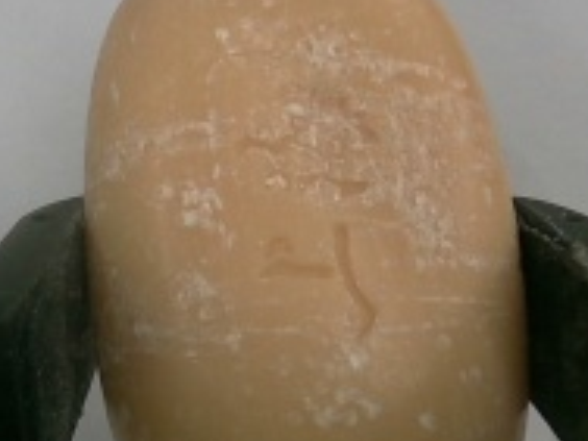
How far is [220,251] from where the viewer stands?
75 millimetres

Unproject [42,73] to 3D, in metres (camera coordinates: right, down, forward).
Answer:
(-0.056, -0.033, 0.147)

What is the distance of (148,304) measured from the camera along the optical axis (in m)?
0.076

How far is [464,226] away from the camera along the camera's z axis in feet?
0.266

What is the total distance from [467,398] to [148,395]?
0.036m

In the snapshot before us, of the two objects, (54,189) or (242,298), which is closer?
(242,298)

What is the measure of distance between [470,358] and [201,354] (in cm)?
3.0

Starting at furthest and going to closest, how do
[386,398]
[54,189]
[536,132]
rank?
[536,132]
[54,189]
[386,398]

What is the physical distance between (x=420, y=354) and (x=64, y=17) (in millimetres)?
117

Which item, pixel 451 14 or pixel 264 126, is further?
pixel 451 14

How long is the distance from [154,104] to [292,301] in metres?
0.029

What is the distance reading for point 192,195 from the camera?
0.250 ft

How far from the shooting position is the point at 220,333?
0.073m

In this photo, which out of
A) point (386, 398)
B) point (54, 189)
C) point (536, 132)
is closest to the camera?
point (386, 398)

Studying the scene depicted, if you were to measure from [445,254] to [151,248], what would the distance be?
34 millimetres

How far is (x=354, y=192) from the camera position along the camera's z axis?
7.8cm

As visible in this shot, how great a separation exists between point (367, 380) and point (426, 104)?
34mm

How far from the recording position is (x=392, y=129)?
0.266 ft

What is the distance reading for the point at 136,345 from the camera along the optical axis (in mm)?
77

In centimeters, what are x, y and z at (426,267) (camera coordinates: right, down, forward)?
(1.5, 0.5, 7.8)

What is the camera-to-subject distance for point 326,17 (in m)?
0.084

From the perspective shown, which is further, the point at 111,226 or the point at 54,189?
the point at 54,189

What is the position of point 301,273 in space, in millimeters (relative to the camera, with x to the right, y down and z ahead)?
(1, 6, 75)
